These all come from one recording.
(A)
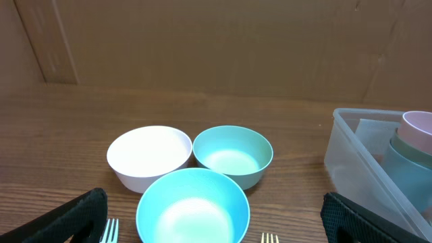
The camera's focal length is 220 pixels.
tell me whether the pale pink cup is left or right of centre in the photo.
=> Right
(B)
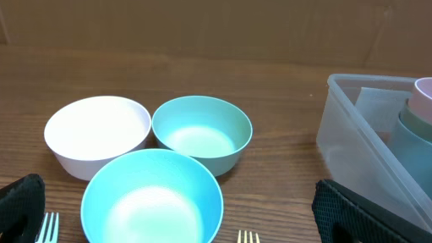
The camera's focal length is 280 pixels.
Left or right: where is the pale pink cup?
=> Right
